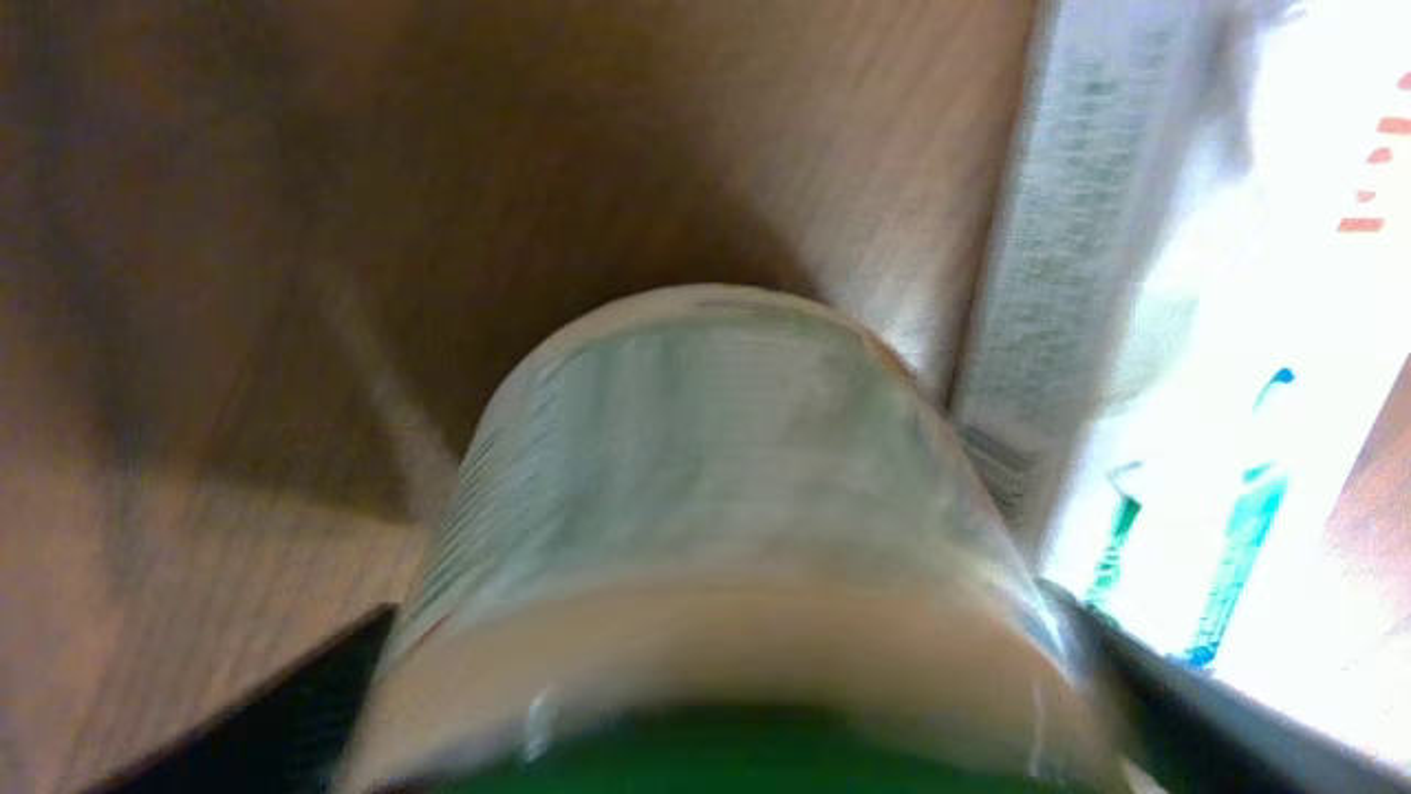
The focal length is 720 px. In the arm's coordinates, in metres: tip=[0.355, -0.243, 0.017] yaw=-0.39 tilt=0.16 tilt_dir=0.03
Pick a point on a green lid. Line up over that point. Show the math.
Green lid: at (706, 755)
Spot straight below the gripper: (674, 541)
Offset right in the image ≈ -0.005 m, after correcting for the viewing angle (in raw pixels, the point is right of the landing spot)
Offset up in the image ≈ 0.023 m, after correcting for the viewing angle (in raw pixels, the point is below the landing spot)
Image right, in the arm's axes = (cos(yaw), sin(yaw)) = (cos(-0.39), sin(-0.39)) = (0.925, -0.380)
Image up, in the arm's axes = (-sin(yaw), cos(yaw)) = (0.380, 0.925)
Move = offset right × image right + offset up × image up = -0.005 × (0.925, -0.380) + 0.023 × (0.380, 0.925) = (0.004, 0.023) m
New position = tip + move = (0.355, -0.243) + (0.004, 0.023) = (0.359, -0.220) m
Distance to move = √(0.004² + 0.023²) = 0.023 m
Lined up before the move (within 0.02 m)? 0.023 ≥ 0.02, so no
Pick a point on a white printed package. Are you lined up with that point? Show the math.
White printed package: at (1147, 312)
Spot straight below the gripper: (674, 541)
Offset right in the image ≈ 0.058 m
Offset up in the image ≈ 0.044 m
Image right, in the arm's axes = (cos(yaw), sin(yaw)) = (cos(-0.39), sin(-0.39)) = (0.925, -0.380)
Image up, in the arm's axes = (-sin(yaw), cos(yaw)) = (0.380, 0.925)
Move = offset right × image right + offset up × image up = 0.058 × (0.925, -0.380) + 0.044 × (0.380, 0.925) = (0.070, 0.019) m
New position = tip + move = (0.355, -0.243) + (0.070, 0.019) = (0.425, -0.224) m
Distance to move = √(0.070² + 0.019²) = 0.073 m
Lined up (within 0.02 m)? 0.073 ≥ 0.02, so no
